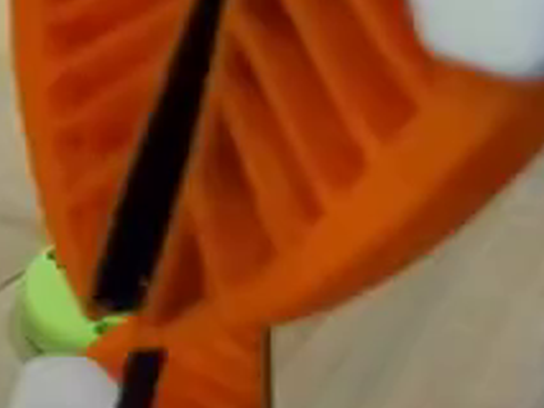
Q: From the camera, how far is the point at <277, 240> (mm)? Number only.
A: 126
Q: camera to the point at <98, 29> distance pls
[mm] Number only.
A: 150
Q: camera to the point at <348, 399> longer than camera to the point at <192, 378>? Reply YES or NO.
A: YES.
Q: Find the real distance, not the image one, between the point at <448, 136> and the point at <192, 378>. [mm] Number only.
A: 81
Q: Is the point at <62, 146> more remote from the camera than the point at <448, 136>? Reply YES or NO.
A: YES.
